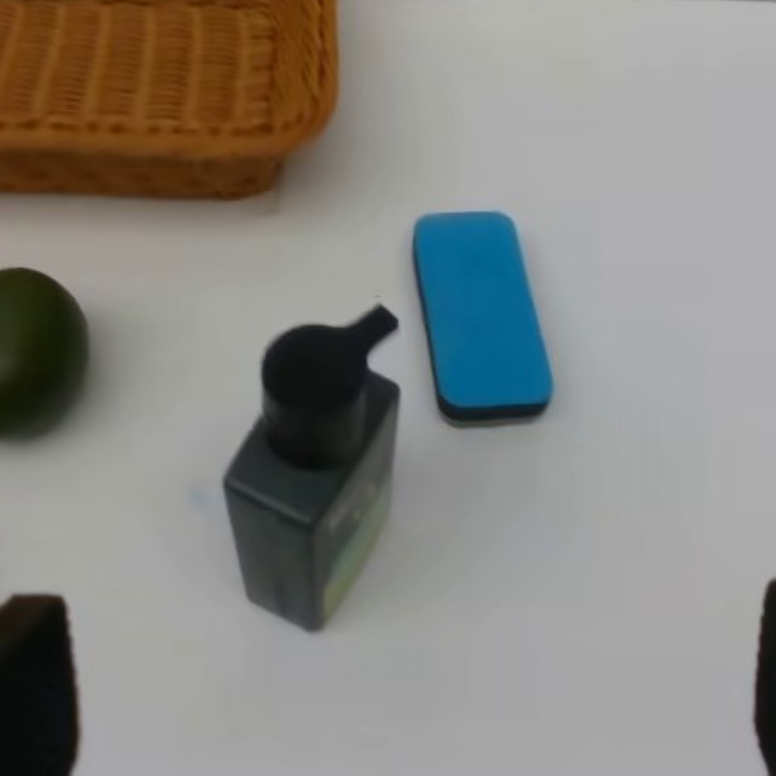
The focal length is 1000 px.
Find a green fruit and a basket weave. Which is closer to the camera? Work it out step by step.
Green fruit: pixel (7, 364), depth ≈ 38.7 cm
Basket weave: pixel (162, 87), depth ≈ 52.8 cm
Comparison: 38.7 < 52.8
Closer: green fruit
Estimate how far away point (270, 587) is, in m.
0.359
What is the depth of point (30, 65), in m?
0.532
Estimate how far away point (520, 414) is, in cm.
43.5
